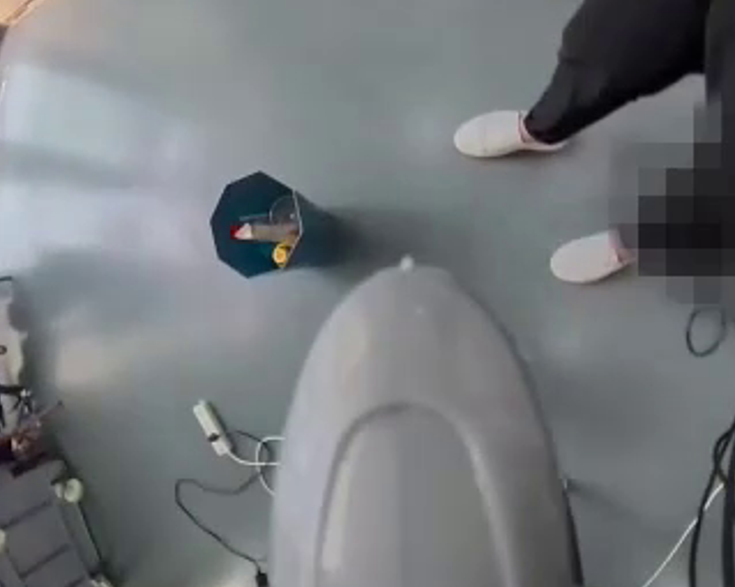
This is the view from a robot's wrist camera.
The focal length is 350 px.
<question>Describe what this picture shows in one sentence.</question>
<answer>Seen from above, a smooth grey rounded device points across a grey floor toward a dark teal bin holding a few items, with cables nearby and a person in white shoes and dark trousers standing to the right.</answer>
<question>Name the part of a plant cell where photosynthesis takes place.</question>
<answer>The chloroplast</answer>
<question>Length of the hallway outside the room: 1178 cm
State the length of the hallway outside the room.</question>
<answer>The hallway outside the room is 1178 cm long.</answer>
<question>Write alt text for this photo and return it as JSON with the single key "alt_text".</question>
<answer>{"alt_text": "Overhead view of a grey floor with a dark angular bin, a rounded grey device in the foreground, loose cables and a person's white shoes."}</answer>
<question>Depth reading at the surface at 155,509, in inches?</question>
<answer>50.2</answer>
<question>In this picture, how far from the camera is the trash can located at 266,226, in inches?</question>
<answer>29.6</answer>
